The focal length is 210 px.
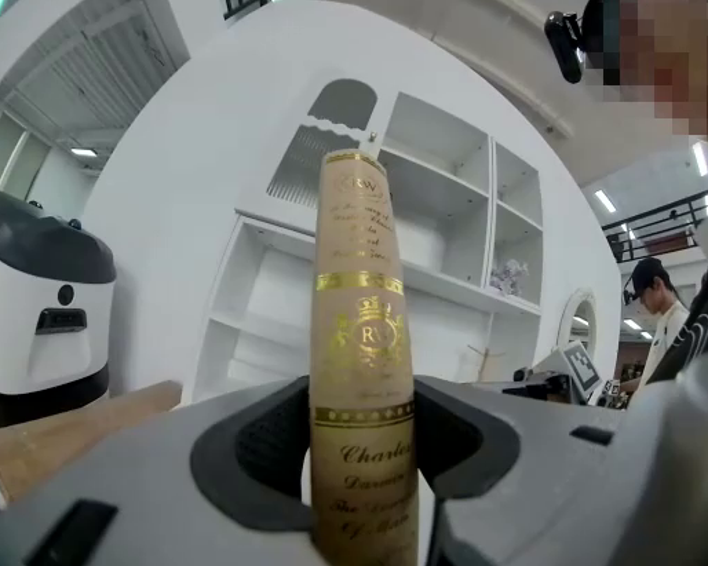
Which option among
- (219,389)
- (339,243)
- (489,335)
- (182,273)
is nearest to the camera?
(339,243)

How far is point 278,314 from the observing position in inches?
26.58

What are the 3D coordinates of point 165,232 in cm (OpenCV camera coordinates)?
(-72.8, -19.5, 62.8)

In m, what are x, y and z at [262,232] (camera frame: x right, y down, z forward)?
(-0.237, -0.132, 0.504)

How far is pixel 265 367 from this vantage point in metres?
0.657

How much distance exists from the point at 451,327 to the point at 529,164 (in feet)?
2.542

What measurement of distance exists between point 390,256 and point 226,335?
0.608 meters

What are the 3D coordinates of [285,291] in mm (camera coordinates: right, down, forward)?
(-232, 29, 688)

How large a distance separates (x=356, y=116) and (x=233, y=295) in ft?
2.105

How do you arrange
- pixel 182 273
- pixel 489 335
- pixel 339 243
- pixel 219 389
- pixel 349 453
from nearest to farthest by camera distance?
pixel 349 453 < pixel 339 243 < pixel 219 389 < pixel 182 273 < pixel 489 335

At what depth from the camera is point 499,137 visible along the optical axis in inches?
37.84

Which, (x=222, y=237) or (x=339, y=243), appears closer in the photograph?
(x=339, y=243)

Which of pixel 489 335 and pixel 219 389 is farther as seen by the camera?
pixel 489 335

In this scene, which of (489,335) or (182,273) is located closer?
(182,273)

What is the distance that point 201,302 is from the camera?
0.630 m

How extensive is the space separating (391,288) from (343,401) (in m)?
0.058

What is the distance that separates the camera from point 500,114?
100.9cm

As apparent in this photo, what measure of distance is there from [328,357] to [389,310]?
3.6cm

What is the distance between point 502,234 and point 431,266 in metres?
0.333

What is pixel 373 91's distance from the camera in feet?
1.797

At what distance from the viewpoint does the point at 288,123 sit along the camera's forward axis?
48.9cm

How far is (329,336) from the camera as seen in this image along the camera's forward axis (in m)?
0.093

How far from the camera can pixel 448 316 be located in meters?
0.786
